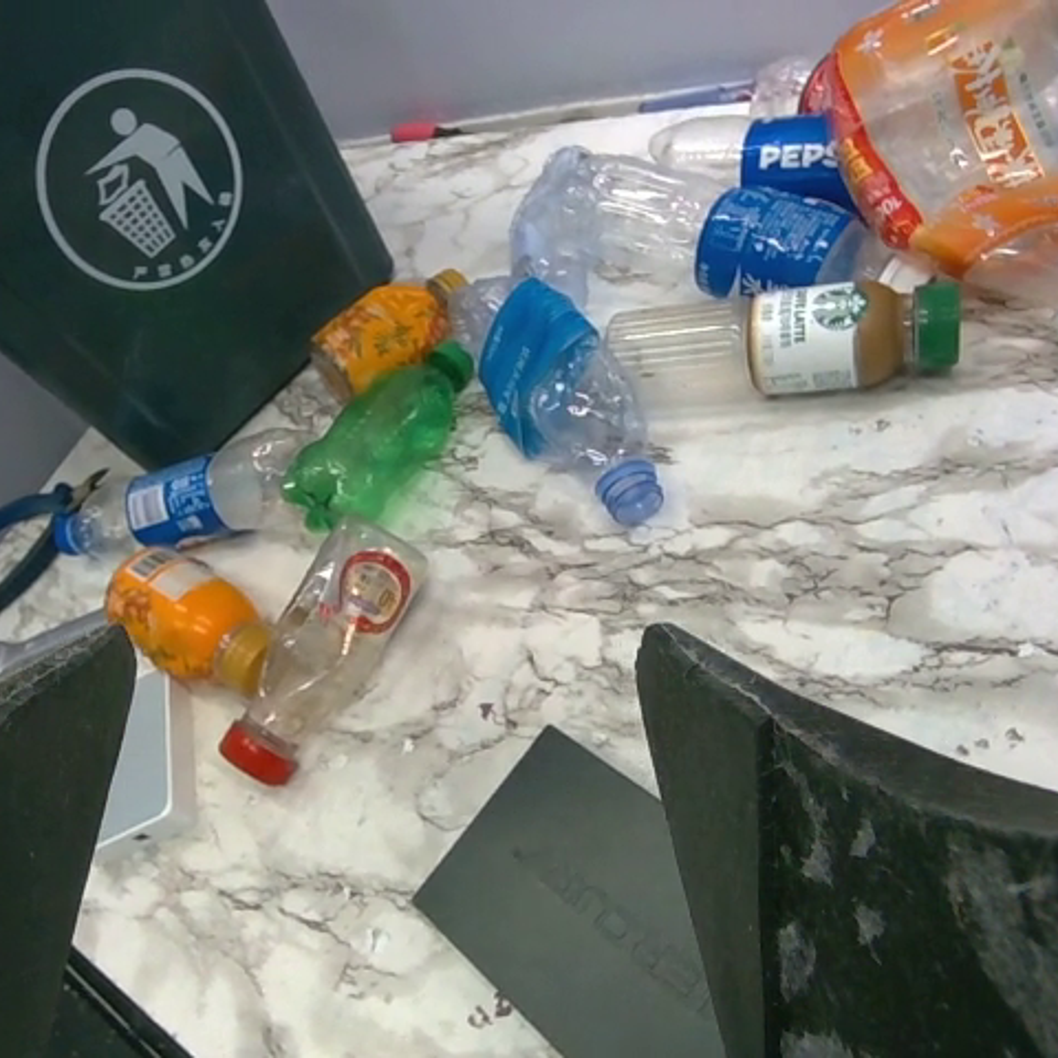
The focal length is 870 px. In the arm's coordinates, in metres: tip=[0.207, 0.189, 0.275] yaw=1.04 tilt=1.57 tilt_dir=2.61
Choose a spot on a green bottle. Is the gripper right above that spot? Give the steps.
Green bottle: pixel (391, 430)
Going straight down, the gripper lands at: (702, 977)
Gap right in the image ≈ -0.107 m
Gap up in the image ≈ 0.301 m
Image right, in the arm's axes = (cos(yaw), sin(yaw)) = (cos(1.04), sin(1.04)) = (0.506, 0.862)
Image up, in the arm's axes = (-sin(yaw), cos(yaw)) = (-0.862, 0.506)
Move = gap right * image right + gap up * image up = -0.107 * (0.506, 0.862) + 0.301 * (-0.862, 0.506) = (-0.314, 0.060) m
Target = tip + move = (0.207, 0.189) + (-0.314, 0.060) = (-0.107, 0.249) m
Distance to move = sqrt((-0.314)^2 + 0.060^2) = 0.320 m
Lined up (within 0.02 m)? 0.320 >= 0.02, so no
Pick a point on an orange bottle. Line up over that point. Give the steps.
Orange bottle: pixel (195, 627)
Going straight down, the gripper lands at: (702, 977)
Gap right in the image ≈ -0.233 m
Gap up in the image ≈ 0.198 m
Image right, in the arm's axes = (cos(yaw), sin(yaw)) = (cos(1.04), sin(1.04)) = (0.506, 0.862)
Image up, in the arm's axes = (-sin(yaw), cos(yaw)) = (-0.862, 0.506)
Move = gap right * image right + gap up * image up = -0.233 * (0.506, 0.862) + 0.198 * (-0.862, 0.506) = (-0.289, -0.101) m
Target = tip + move = (0.207, 0.189) + (-0.289, -0.101) = (-0.082, 0.088) m
Distance to move = sqrt((-0.289)^2 + (-0.101)^2) = 0.306 m
Lined up to begin with (within 0.02 m)? 0.306 >= 0.02, so no
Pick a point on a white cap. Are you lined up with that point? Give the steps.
White cap: pixel (900, 274)
Going straight down, the gripper lands at: (702, 977)
Gap right in the image ≈ 0.175 m
Gap up in the image ≈ 0.298 m
Image right, in the arm's axes = (cos(yaw), sin(yaw)) = (cos(1.04), sin(1.04)) = (0.506, 0.862)
Image up, in the arm's axes = (-sin(yaw), cos(yaw)) = (-0.862, 0.506)
Move = gap right * image right + gap up * image up = 0.175 * (0.506, 0.862) + 0.298 * (-0.862, 0.506) = (-0.168, 0.302) m
Target = tip + move = (0.207, 0.189) + (-0.168, 0.302) = (0.039, 0.491) m
Distance to move = sqrt((-0.168)^2 + 0.302^2) = 0.346 m
Lined up (within 0.02 m)? 0.346 >= 0.02, so no
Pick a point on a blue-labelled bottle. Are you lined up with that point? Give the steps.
Blue-labelled bottle: pixel (563, 397)
Going straight down, the gripper lands at: (702, 977)
Gap right in the image ≈ -0.003 m
Gap up in the image ≈ 0.284 m
Image right, in the arm's axes = (cos(yaw), sin(yaw)) = (cos(1.04), sin(1.04)) = (0.506, 0.862)
Image up, in the arm's axes = (-sin(yaw), cos(yaw)) = (-0.862, 0.506)
Move = gap right * image right + gap up * image up = -0.003 * (0.506, 0.862) + 0.284 * (-0.862, 0.506) = (-0.246, 0.141) m
Target = tip + move = (0.207, 0.189) + (-0.246, 0.141) = (-0.039, 0.330) m
Distance to move = sqrt((-0.246)^2 + 0.141^2) = 0.284 m
Lined up (within 0.02 m)? 0.284 >= 0.02, so no
